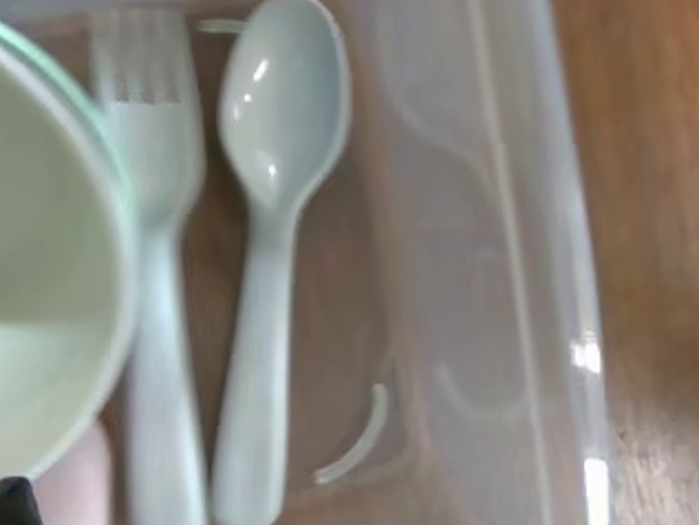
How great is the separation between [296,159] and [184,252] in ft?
0.138

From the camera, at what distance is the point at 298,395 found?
0.230 m

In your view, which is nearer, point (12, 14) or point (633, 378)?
point (12, 14)

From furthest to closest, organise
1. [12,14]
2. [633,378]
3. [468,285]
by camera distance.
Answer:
[633,378]
[468,285]
[12,14]

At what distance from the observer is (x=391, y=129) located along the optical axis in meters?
0.210

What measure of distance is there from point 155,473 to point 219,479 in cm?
2.0

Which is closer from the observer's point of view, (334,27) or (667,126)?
(334,27)

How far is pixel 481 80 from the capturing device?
21.1 centimetres

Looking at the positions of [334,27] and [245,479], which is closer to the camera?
[334,27]

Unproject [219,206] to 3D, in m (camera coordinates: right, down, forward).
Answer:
(-0.037, -0.016, 0.208)

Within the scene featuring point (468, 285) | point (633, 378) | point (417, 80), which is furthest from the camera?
point (633, 378)

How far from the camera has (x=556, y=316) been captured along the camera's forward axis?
23.8 centimetres

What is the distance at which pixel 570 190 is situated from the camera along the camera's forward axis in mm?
226

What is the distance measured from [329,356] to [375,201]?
0.168 feet

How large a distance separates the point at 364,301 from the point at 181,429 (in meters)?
0.068

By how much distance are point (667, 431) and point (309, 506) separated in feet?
0.444

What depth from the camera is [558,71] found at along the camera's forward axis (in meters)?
0.214

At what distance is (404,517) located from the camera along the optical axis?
0.821ft

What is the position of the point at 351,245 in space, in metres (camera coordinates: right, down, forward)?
(0.001, -0.005, 0.218)

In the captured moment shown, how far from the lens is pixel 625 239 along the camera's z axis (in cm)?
23.5

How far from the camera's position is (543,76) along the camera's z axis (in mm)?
214

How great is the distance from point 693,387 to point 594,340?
4.9cm

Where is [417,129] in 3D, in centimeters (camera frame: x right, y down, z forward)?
(2.1, -4.0, 21.2)
